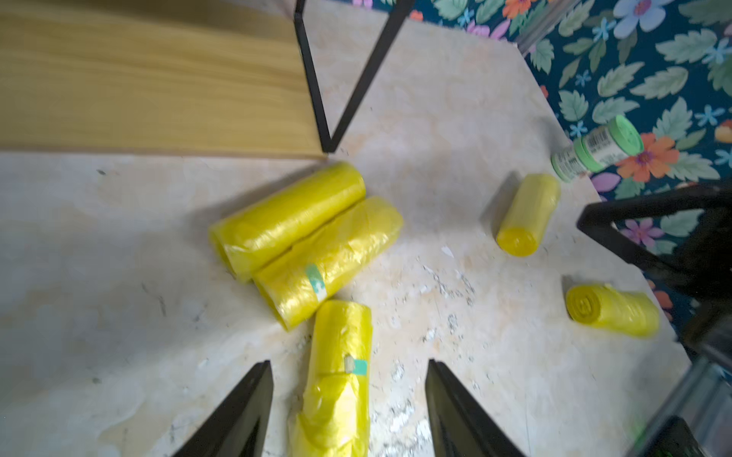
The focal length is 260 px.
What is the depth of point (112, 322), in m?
0.19
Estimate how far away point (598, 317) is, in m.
0.34
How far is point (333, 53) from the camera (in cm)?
37.6
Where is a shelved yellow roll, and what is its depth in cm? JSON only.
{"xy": [601, 307], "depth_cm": 34.2}
